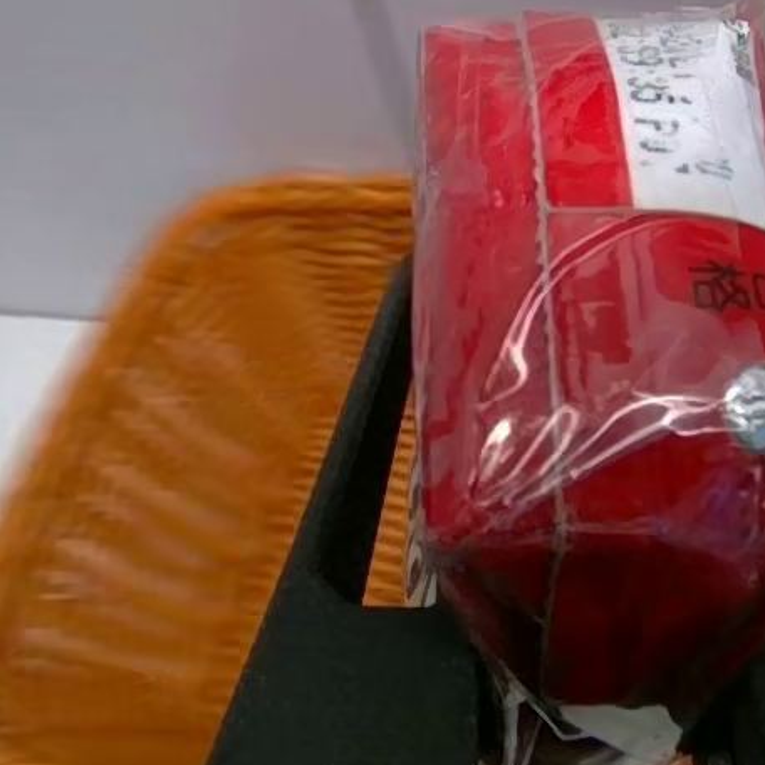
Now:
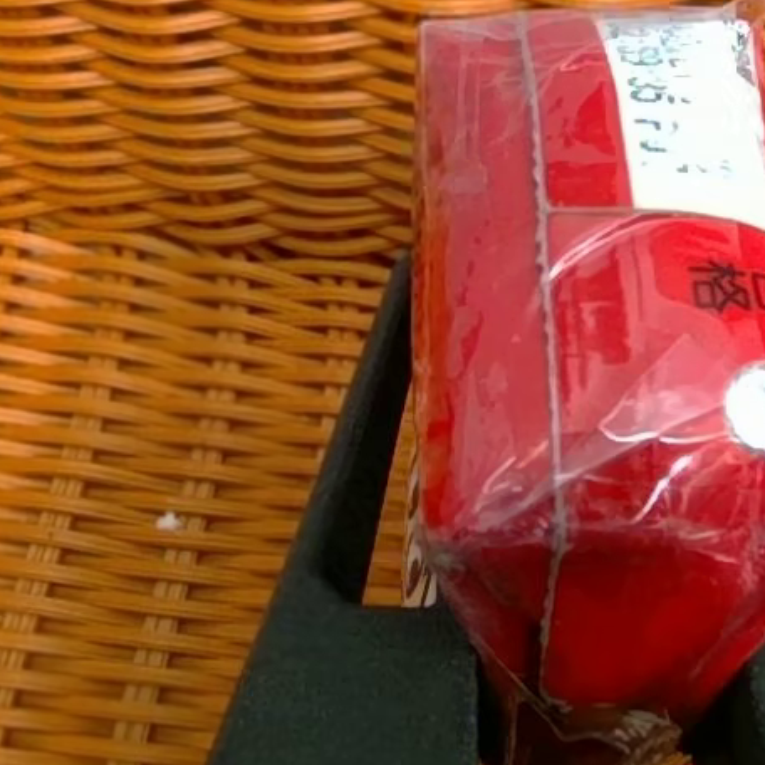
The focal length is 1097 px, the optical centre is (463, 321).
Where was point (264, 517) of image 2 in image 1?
hidden
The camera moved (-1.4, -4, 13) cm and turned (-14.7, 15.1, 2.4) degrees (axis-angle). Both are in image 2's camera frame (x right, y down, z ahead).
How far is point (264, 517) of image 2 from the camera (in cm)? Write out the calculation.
In image 1: hidden, so can't triangulate
Estimated depth ≈ 21.4 cm
